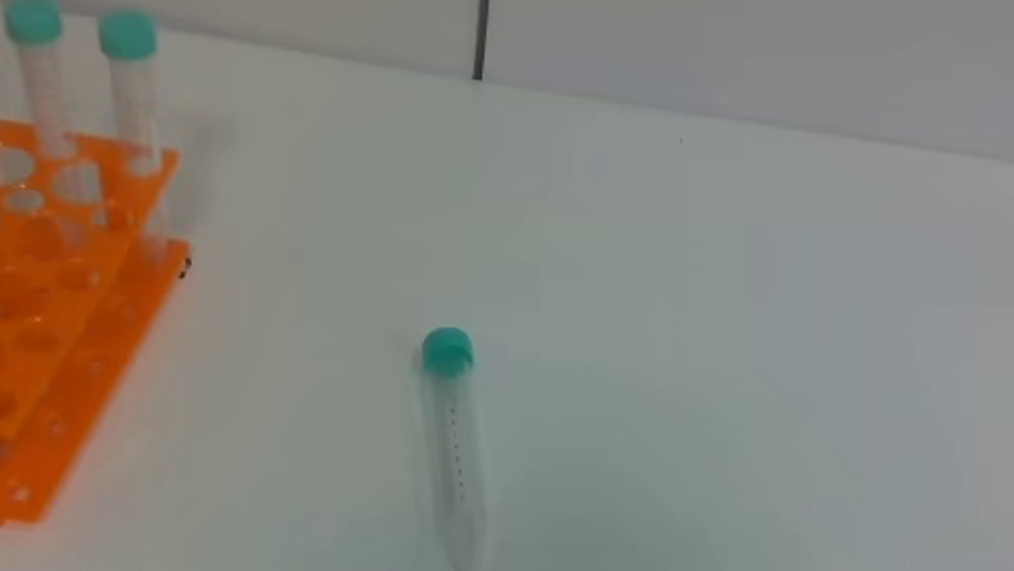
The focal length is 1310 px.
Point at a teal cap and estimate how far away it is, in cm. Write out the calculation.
Pixel: (33, 14)
Opposite edges: (5, 25), (58, 16)
Apparent span = √((58 - 5)² + (25 - 16)²) = 54 px
True span ≈ 1.9 cm
Distance from the camera = focal length · true span / apparent span = 1310 · 1.9 / 54 = 46.1 cm
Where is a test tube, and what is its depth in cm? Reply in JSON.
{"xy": [451, 363], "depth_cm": 55.2}
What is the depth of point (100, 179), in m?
0.537
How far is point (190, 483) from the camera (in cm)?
49.9
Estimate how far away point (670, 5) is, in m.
0.664
